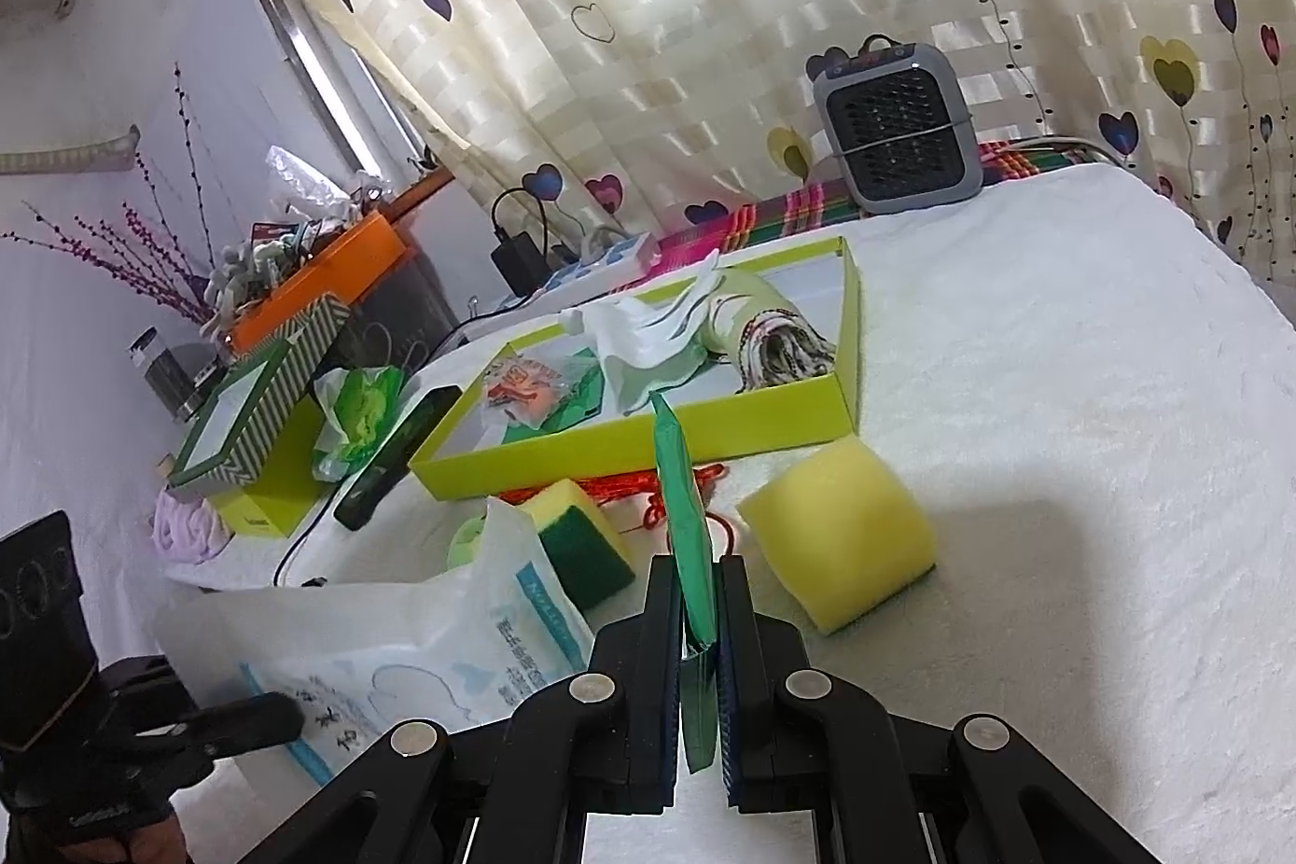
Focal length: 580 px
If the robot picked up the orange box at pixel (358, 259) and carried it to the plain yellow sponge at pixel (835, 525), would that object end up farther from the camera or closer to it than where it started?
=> Closer
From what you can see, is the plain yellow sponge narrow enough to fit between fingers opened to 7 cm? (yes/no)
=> Yes
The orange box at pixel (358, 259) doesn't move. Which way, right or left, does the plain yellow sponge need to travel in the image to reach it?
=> Left
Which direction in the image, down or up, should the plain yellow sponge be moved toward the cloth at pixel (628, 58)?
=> Up
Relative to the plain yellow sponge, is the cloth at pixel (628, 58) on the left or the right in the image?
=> Left
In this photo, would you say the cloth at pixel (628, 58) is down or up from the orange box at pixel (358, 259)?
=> Up
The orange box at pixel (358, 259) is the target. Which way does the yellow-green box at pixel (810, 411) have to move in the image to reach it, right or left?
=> Left
